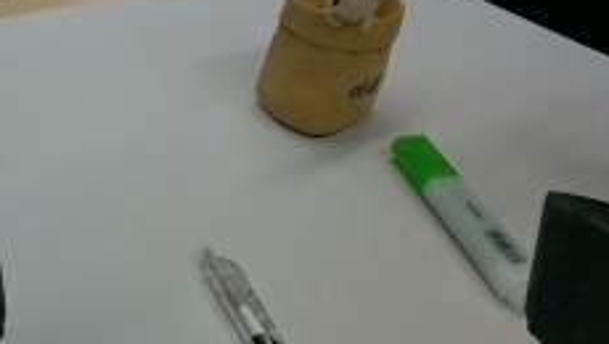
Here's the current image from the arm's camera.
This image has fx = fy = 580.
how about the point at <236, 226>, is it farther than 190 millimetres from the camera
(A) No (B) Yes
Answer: (B) Yes
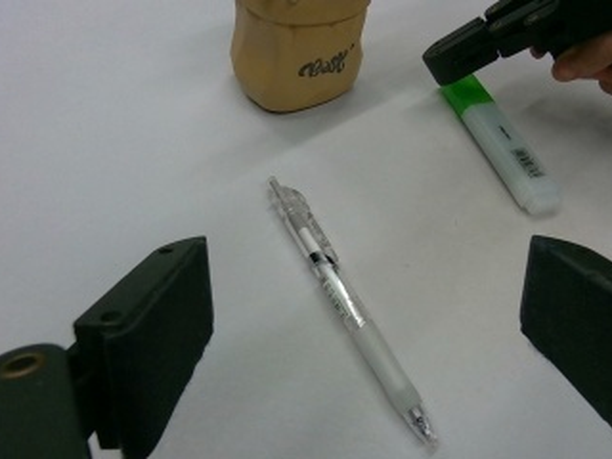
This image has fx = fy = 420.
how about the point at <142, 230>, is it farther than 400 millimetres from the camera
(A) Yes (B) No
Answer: (B) No
